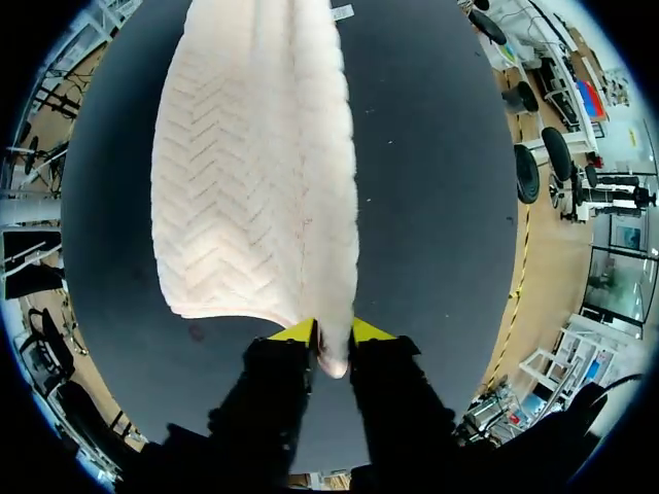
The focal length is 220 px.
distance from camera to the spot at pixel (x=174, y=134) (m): 0.13
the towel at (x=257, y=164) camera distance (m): 0.14
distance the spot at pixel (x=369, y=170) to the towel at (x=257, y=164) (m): 0.10
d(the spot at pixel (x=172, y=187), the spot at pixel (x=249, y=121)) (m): 0.08
